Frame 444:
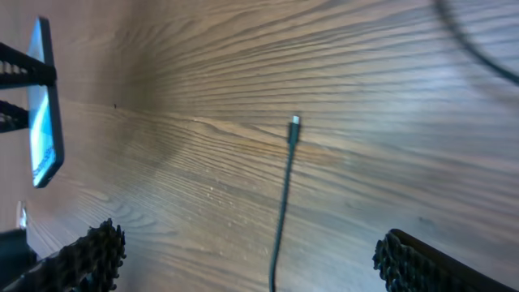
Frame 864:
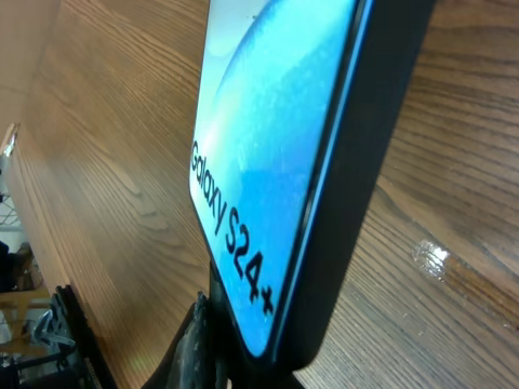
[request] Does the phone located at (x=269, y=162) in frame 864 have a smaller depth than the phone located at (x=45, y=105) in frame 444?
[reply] yes
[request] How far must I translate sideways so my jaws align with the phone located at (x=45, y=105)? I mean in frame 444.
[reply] 0.193 m to the left
